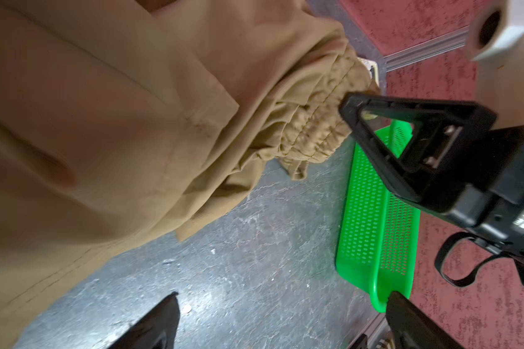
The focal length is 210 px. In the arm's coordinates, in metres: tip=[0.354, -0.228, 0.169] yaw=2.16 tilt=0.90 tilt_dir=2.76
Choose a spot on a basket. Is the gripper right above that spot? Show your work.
Basket: pixel (375, 260)
Where the gripper would land: (163, 240)
Gap right in the image: about 0.307 m
Gap up in the image: about -0.075 m
Image right, in the arm's axes = (cos(yaw), sin(yaw)) = (cos(2.16), sin(2.16)) = (-0.556, 0.831)
Image up, in the arm's axes = (-sin(yaw), cos(yaw)) = (-0.831, -0.556)
Move = gap right * image right + gap up * image up = 0.307 * (-0.556, 0.831) + (-0.075) * (-0.831, -0.556) = (-0.108, 0.297) m
Goal = tip + move = (0.354, -0.228) + (-0.108, 0.297) = (0.246, 0.069) m
Length of the move = sqrt((-0.108)^2 + 0.297^2) = 0.316 m
Lined up (within 0.02 m)? 0.316 >= 0.02, so no
